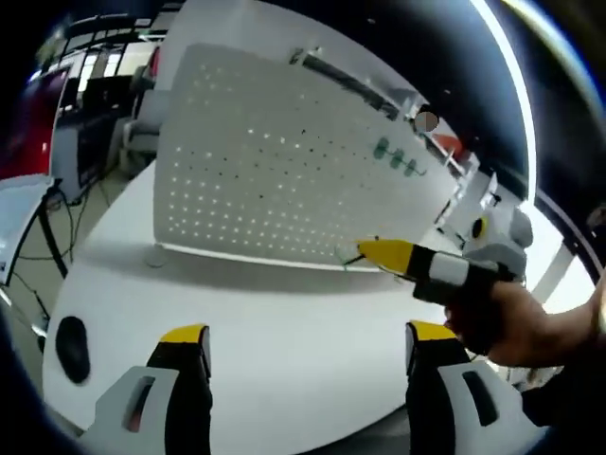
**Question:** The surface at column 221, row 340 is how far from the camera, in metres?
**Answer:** 0.256 metres

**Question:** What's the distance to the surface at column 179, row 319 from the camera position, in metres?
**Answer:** 0.248 metres

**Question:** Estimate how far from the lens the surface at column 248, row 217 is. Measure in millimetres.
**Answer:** 358 millimetres

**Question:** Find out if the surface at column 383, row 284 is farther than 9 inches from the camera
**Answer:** yes

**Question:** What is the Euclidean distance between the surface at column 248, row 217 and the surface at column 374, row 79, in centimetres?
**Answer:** 320.8 centimetres

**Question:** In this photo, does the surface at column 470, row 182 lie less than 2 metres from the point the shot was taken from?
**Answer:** no

